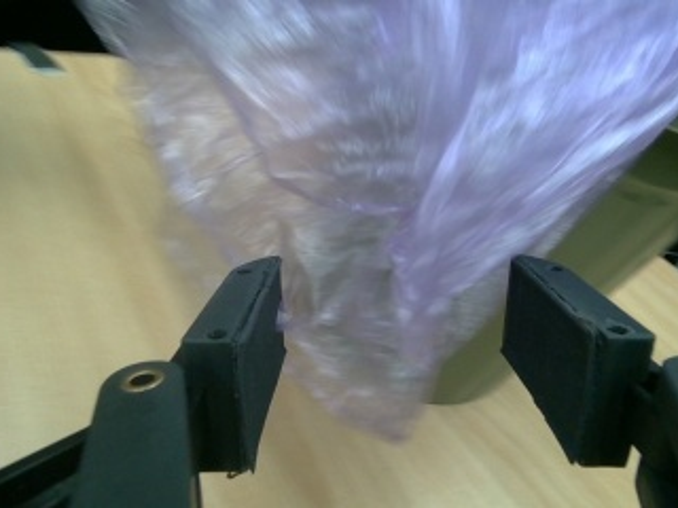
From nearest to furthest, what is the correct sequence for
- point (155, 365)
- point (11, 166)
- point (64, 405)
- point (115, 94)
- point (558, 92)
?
1. point (155, 365)
2. point (558, 92)
3. point (64, 405)
4. point (11, 166)
5. point (115, 94)

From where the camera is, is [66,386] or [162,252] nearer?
[66,386]

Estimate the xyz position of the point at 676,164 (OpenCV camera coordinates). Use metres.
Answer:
(0.105, -0.028, 0.138)

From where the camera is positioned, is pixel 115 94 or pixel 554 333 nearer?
pixel 554 333

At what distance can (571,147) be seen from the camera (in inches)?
4.11

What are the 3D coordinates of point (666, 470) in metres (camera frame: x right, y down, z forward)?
(0.046, 0.030, 0.062)

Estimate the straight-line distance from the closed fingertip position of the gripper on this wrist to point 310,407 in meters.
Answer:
0.154

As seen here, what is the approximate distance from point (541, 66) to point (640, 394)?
0.073 m

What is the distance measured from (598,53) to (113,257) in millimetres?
268

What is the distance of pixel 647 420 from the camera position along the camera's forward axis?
0.066 m

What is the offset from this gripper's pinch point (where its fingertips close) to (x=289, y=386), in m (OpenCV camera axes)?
(-0.039, 0.065, 0.138)

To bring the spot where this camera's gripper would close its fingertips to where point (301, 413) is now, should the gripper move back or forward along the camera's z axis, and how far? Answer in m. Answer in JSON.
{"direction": "forward", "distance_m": 0.128}

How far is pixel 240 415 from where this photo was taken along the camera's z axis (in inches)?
2.83

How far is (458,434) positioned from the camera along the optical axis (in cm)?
25.8

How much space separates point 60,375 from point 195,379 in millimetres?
188

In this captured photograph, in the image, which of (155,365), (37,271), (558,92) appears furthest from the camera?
(37,271)

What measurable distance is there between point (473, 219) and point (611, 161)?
0.110 ft

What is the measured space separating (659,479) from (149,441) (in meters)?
0.069

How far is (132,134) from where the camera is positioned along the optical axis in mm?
377

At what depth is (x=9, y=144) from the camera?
32.7 cm

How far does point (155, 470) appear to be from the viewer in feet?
0.165

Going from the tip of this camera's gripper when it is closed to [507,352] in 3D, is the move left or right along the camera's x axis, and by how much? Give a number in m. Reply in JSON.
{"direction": "right", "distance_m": 0.026}

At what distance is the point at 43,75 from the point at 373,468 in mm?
417

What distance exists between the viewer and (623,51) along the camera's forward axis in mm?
104

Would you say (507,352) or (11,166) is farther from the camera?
(11,166)

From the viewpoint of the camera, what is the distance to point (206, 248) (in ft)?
1.010

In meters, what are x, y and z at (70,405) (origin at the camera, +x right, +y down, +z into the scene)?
(-0.121, 0.069, 0.212)
